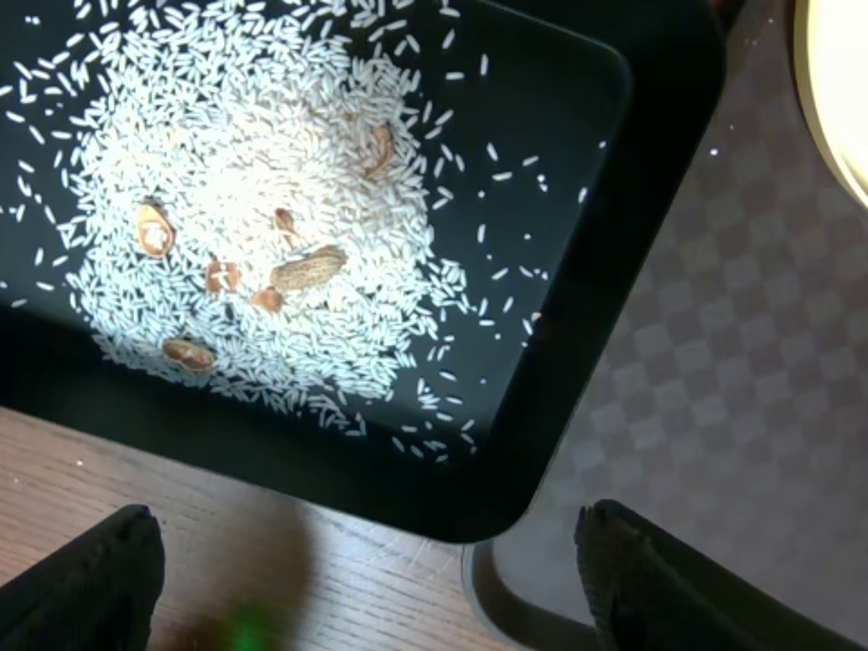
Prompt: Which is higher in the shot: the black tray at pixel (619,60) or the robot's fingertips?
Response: In the shot, the black tray at pixel (619,60) appears higher than the robot's fingertips.

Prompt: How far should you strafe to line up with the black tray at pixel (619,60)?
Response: Just about 9 cm right.

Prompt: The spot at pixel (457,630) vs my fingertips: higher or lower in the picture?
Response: In the picture, the spot at pixel (457,630) appears lower than the fingertips.

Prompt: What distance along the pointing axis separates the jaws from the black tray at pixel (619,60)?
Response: Estimated 15 cm.

